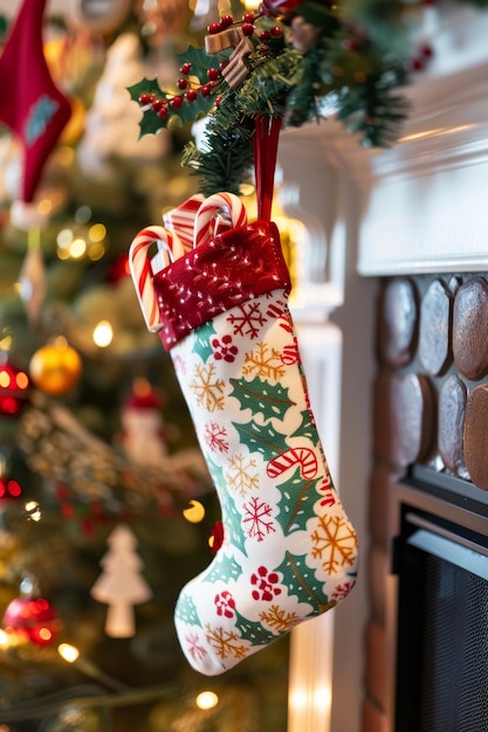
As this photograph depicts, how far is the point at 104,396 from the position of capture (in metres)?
2.26

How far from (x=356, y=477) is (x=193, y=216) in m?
0.55

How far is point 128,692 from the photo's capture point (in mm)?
2049

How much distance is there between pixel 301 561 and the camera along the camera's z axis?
1.00 metres

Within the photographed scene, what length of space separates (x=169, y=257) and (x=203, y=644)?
0.47 meters

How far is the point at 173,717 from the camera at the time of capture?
200cm

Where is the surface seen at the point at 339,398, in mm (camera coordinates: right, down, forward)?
(150, 50, 1433)

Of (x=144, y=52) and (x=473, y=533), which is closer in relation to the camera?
(x=473, y=533)

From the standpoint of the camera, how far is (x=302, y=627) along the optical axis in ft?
4.99

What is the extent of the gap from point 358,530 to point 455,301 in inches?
18.6

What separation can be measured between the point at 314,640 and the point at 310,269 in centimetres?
61

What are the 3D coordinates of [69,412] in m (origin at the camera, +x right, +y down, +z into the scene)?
(-0.40, 0.11, 2.13)

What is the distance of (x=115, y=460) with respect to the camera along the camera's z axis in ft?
6.50

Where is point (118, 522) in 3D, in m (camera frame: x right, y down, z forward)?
(-0.28, 0.34, 2.03)

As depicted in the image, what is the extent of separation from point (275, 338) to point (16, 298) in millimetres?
1193

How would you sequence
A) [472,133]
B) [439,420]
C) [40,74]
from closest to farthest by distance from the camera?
[472,133]
[439,420]
[40,74]

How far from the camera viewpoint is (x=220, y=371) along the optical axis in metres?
1.02

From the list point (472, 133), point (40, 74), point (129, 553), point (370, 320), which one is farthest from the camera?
point (129, 553)

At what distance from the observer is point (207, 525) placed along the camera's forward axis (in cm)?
219

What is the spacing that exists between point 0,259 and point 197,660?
1304mm

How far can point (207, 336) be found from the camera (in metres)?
1.02

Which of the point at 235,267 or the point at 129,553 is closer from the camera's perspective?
the point at 235,267

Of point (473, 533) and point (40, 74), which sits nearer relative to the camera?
point (473, 533)
